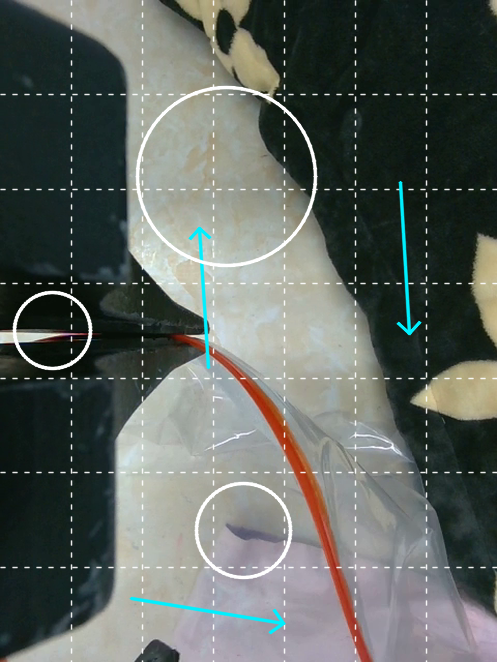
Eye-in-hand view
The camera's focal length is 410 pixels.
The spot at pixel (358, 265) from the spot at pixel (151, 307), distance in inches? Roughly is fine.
~9 inches
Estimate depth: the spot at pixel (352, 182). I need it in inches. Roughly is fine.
~11 inches
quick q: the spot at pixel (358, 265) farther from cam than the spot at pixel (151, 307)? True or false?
true
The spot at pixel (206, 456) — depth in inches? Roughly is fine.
~13 inches
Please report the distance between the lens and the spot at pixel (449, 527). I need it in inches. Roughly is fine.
~11 inches
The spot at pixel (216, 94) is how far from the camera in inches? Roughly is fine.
~15 inches
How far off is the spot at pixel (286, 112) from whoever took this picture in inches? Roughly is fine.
~12 inches
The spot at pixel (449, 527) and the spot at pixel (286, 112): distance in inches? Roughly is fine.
~13 inches
